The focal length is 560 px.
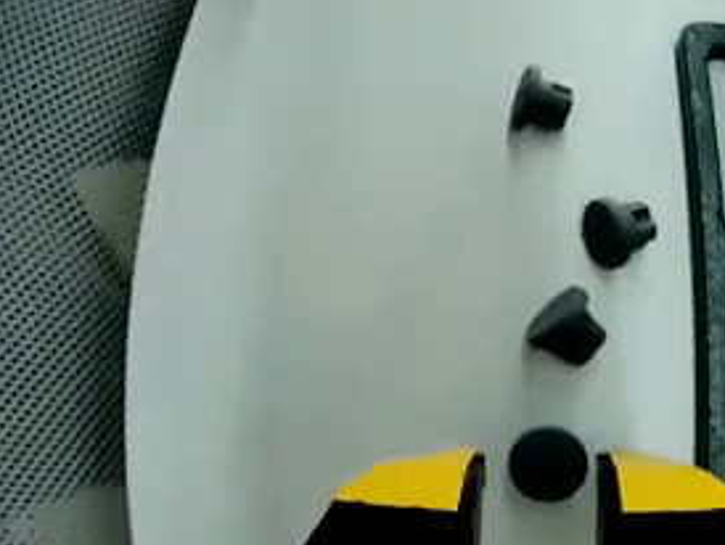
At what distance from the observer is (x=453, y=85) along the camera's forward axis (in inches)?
6.30

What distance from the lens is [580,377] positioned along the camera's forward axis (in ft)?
0.443

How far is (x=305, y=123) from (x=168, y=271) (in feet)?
0.215

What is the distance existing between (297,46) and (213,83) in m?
0.034

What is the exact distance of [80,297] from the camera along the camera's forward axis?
19.5 cm

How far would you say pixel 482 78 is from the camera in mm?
158

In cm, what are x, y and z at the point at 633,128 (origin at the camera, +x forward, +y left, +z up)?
(14.1, -7.6, 4.0)

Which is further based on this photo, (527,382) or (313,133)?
(313,133)

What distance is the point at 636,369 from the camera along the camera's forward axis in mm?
131

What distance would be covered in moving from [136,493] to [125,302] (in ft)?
0.237

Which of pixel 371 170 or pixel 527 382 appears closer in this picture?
pixel 527 382

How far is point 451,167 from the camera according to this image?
0.155 m

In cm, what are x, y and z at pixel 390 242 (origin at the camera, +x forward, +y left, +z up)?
(15.7, -0.8, 0.8)

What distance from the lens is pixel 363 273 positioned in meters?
0.157

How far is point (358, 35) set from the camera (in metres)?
0.174

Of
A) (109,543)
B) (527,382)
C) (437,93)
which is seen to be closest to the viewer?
(527,382)

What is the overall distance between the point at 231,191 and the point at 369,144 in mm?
47

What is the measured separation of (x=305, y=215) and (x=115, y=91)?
10.6 centimetres

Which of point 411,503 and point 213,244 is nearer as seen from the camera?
point 411,503

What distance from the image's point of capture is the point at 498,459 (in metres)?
0.138

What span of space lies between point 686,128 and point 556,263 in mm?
55

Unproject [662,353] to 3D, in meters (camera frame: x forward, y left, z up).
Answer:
(0.129, -0.075, -0.023)

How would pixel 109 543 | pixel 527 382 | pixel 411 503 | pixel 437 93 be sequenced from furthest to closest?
pixel 109 543 → pixel 437 93 → pixel 527 382 → pixel 411 503
